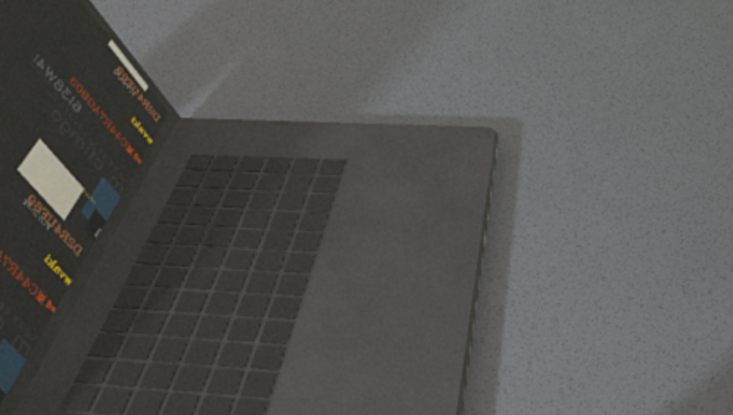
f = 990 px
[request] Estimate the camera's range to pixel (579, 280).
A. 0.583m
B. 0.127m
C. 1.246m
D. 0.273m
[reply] A
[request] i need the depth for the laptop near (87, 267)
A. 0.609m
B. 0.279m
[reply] A
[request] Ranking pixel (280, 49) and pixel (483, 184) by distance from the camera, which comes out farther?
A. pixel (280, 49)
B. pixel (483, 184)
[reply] A
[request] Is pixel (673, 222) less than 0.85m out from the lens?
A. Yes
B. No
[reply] A
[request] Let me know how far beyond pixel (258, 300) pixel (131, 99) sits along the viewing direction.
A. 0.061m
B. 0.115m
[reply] B
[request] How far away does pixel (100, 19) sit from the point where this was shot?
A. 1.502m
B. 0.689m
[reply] B
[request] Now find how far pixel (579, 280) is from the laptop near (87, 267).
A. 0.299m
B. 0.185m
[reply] A
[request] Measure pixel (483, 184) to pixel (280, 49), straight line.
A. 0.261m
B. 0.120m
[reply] A
